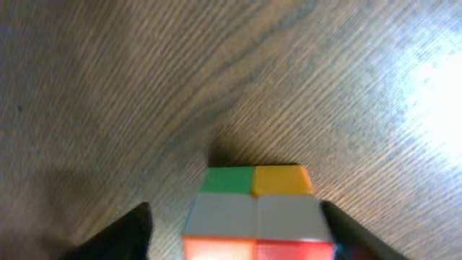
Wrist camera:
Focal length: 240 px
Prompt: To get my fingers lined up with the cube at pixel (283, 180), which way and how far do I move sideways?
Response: The horizontal offset in the image from the tool tip to the cube at pixel (283, 180) is 24 mm right.

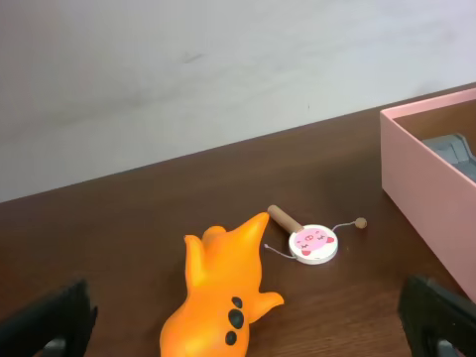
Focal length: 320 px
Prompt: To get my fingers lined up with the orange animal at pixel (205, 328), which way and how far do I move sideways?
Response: The horizontal offset in the image from the tool tip to the orange animal at pixel (205, 328) is 29 mm left.

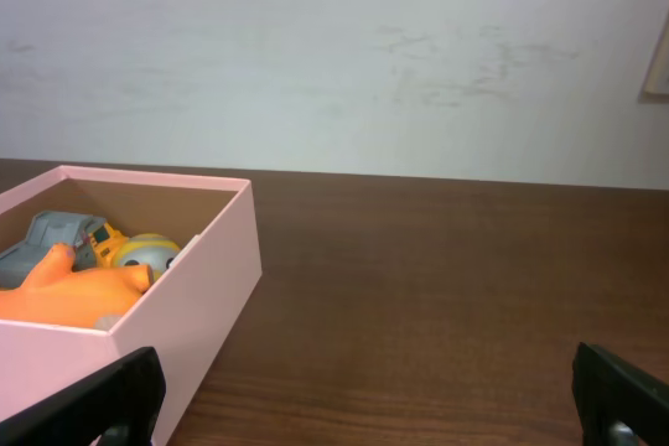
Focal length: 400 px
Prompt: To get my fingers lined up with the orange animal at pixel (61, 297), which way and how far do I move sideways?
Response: The horizontal offset in the image from the tool tip to the orange animal at pixel (61, 297) is 201 mm left.

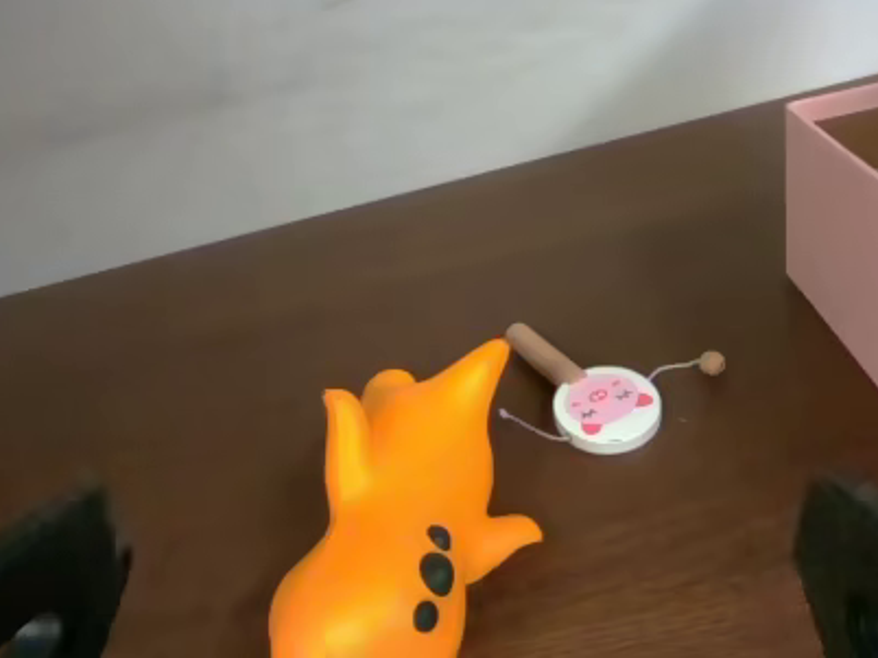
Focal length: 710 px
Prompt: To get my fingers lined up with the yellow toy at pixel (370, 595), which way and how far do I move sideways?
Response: The horizontal offset in the image from the tool tip to the yellow toy at pixel (370, 595) is 29 mm left.

